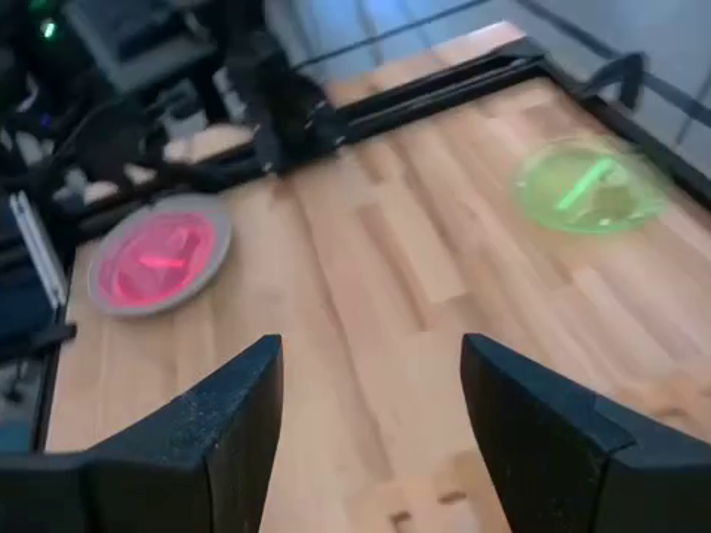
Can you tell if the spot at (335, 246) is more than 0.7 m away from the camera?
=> No
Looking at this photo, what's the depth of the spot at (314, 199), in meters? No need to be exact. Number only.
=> 0.64
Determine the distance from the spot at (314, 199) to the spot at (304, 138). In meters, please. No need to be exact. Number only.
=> 0.10
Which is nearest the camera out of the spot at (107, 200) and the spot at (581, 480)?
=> spot at (581, 480)
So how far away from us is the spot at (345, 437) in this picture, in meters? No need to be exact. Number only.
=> 0.43
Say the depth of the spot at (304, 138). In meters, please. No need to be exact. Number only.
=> 0.67
